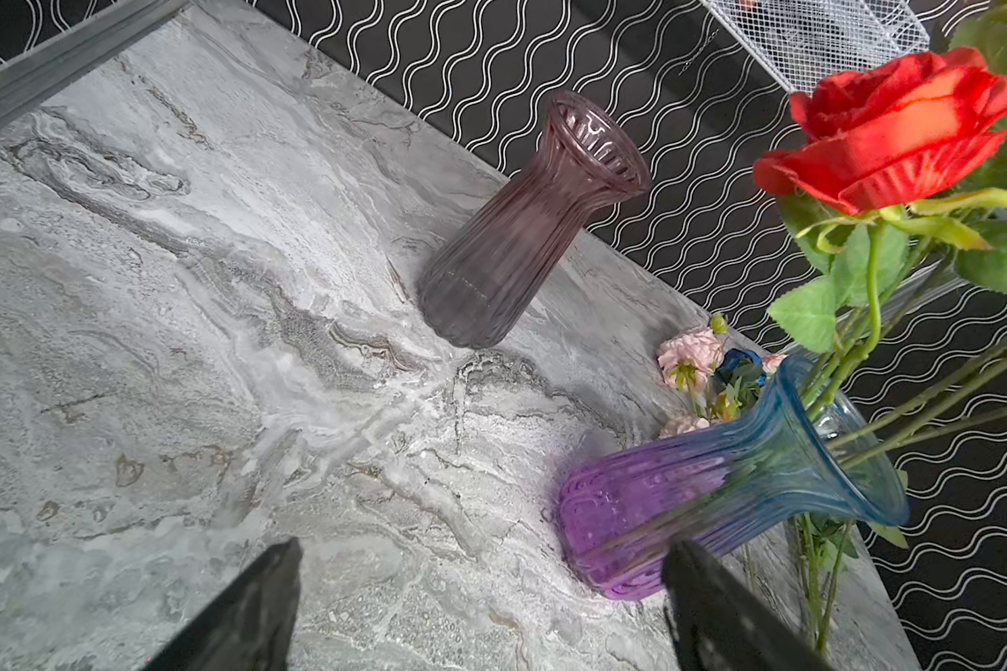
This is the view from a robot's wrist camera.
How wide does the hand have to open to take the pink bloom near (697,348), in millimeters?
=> 73mm or so.
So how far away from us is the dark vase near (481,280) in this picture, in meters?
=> 0.391m from the camera.
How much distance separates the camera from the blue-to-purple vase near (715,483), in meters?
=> I'd say 0.296m.
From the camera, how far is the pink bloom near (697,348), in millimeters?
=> The depth is 631mm.
